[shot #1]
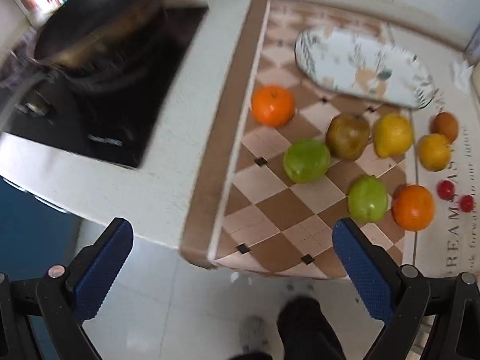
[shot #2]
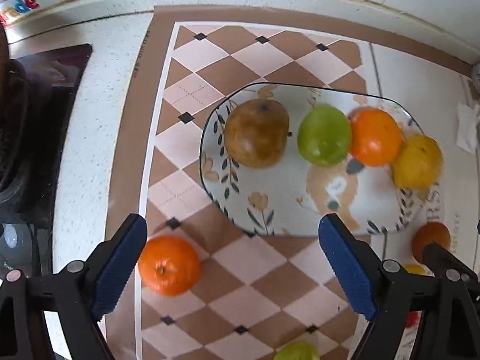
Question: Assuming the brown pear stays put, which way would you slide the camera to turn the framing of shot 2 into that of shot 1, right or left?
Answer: left

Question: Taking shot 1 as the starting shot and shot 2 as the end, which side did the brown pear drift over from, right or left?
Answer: right

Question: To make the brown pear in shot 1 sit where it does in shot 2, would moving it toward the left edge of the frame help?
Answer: yes

